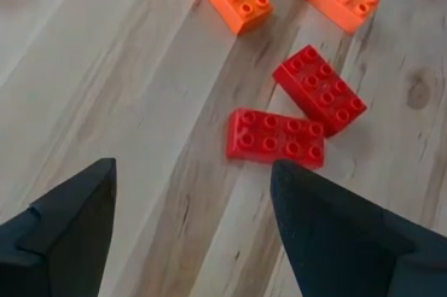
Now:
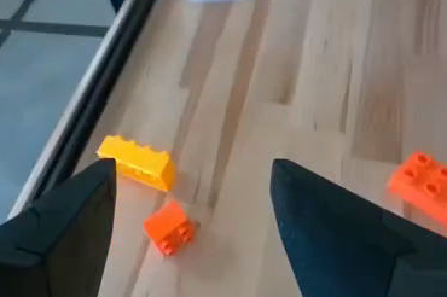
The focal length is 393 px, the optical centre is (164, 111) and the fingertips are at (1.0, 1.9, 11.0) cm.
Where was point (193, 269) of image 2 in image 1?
out of view
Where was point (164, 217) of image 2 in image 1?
out of view
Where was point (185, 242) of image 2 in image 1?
out of view
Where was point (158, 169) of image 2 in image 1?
out of view
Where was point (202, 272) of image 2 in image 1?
[2, 3]
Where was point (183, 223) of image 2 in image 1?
out of view
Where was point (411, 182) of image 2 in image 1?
out of view
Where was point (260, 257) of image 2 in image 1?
[59, 1]
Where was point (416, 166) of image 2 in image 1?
out of view
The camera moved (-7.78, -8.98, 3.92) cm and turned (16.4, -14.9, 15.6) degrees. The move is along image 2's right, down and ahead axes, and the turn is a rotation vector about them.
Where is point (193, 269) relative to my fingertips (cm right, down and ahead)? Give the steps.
Same point in image 1: out of view, so can't triangulate
Estimated depth ≈ 29.7 cm
Right of the camera ≈ 2.2 cm
Down from the camera ≈ 12.1 cm
Offset = (right, down, depth) − fingertips = (2.2, 12.1, 29.7) − (1.0, 1.9, 11.0) = (1.2, 10.2, 18.7) cm
Would the fingertips close on that exact spot? no
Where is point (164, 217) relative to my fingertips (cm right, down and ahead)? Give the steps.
Same point in image 1: out of view, so can't triangulate
Estimated depth ≈ 29.3 cm
Right of the camera = (x − centre x) × depth ÷ focal length = (164 − 164) × 29.3 ÷ 393 = 0.0 cm
Down from the camera = (y − centre y) × depth ÷ focal length = (217 − 111) × 29.3 ÷ 393 = 7.9 cm
Offset = (right, down, depth) − fingertips = (0.0, 7.9, 29.3) − (1.0, 1.9, 11.0) = (-1.0, 6.0, 18.3) cm
Would the fingertips close on that exact spot? no
